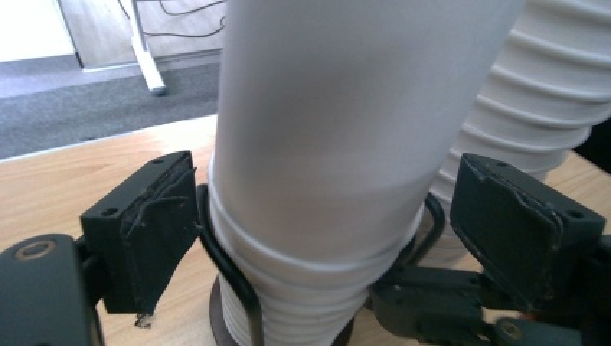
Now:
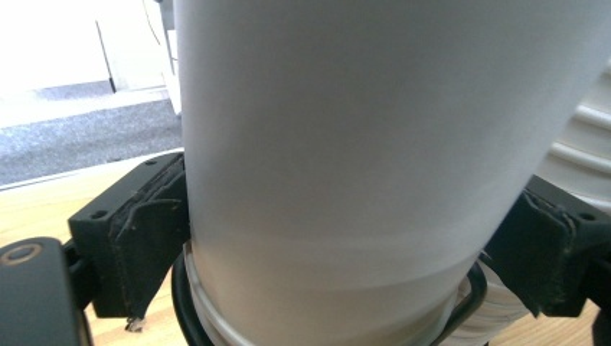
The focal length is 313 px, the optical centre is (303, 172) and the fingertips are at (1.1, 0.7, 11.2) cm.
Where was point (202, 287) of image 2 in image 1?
[227, 212]
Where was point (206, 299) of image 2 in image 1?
[232, 220]
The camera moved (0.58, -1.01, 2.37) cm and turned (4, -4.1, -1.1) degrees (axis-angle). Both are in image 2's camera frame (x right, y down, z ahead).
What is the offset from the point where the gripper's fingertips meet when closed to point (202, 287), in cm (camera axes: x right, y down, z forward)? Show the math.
In image 1: (227, 212)
Lens distortion: small
Without the rotation = (227, 212) rotated by (-4, 4.1, 1.1) degrees = (249, 232)
Parallax in y = 232 - 287 = -55 px
Pixels from centre = 232 - 172 = 60 px
Depth = (focal length * move down - pixels from centre * move ahead) / parallax = (313 * (-1.01) - 60 * 2.37) / (-55) = (-316.13 - 142.2) / (-55) = -458.33 / (-55) = 8.3 cm
Right of the camera = (x - centre x) * depth / focal length = (202 - 303) * 8.3 / 313 = -2.7 cm
Down from the camera = (y - centre y) * depth / focal length = (287 - 172) * 8.3 / 313 = 3.0 cm
Offset = (right, down, depth) - fingertips = (-2.7, 3.0, 8.3) - (1.1, 0.7, 11.2) = (-3.8, 2.3, -2.9) cm
Between the fingers? maybe
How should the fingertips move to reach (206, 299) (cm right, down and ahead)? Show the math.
In image 1: (232, 220)
Lens distortion: small
Without the rotation = (232, 220) rotated by (-4, 4.1, 1.1) degrees = (253, 241)
Parallax in y = 241 - 299 = -58 px
Pixels from centre = 241 - 172 = 69 px
Depth = (focal length * move down - pixels from centre * move ahead) / parallax = (313 * (-1.01) - 69 * 2.37) / (-58) = (-316.13 - 163.53) / (-58) = -479.66 / (-58) = 8.3 cm
Right of the camera = (x - centre x) * depth / focal length = (206 - 303) * 8.3 / 313 = -2.6 cm
Down from the camera = (y - centre y) * depth / focal length = (299 - 172) * 8.3 / 313 = 3.4 cm
Offset = (right, down, depth) - fingertips = (-2.6, 3.4, 8.3) - (1.1, 0.7, 11.2) = (-3.7, 2.7, -2.9) cm
Between the fingers? maybe
